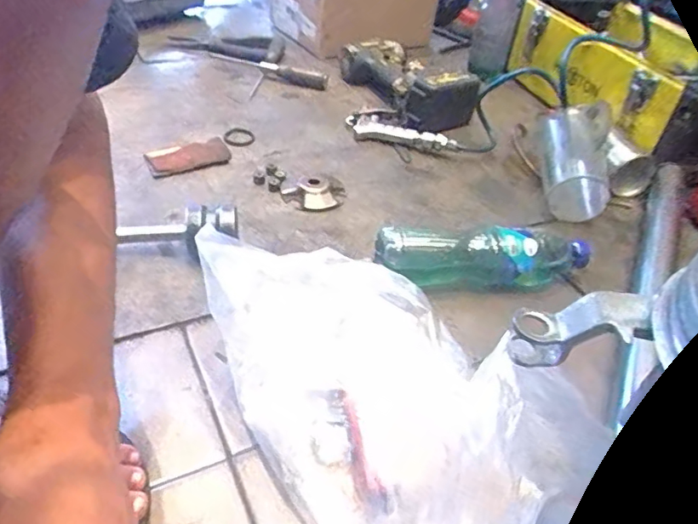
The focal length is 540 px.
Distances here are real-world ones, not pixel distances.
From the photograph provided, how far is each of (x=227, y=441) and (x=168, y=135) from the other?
0.497m

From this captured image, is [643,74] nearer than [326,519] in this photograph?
No

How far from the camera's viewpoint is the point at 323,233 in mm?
642

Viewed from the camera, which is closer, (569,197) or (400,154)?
(569,197)

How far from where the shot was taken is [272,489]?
1.267ft

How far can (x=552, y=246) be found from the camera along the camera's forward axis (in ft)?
1.837

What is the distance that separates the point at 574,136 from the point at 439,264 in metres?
0.271

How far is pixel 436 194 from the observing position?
28.10 inches

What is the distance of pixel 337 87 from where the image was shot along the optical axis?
922 mm

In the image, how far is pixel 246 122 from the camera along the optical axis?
83.2cm

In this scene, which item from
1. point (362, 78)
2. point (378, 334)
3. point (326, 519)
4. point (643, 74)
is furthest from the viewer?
point (362, 78)

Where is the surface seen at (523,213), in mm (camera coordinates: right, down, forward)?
(216, -60, 675)

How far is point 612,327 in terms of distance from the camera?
223mm

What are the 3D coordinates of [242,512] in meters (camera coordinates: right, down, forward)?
(-0.074, 0.174, 0.377)

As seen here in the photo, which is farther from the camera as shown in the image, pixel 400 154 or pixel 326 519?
pixel 400 154

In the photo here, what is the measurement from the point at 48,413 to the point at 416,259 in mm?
380

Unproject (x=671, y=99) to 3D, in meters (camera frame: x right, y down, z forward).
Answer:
(0.400, -0.203, 0.675)

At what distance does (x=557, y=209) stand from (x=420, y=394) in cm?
36.5

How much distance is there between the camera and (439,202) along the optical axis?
0.700m

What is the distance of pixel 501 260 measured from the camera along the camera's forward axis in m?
0.550

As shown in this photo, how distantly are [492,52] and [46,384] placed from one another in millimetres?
990

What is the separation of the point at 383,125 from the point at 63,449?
0.658m

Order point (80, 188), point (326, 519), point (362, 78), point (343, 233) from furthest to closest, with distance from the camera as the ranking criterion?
point (362, 78) > point (343, 233) > point (326, 519) > point (80, 188)
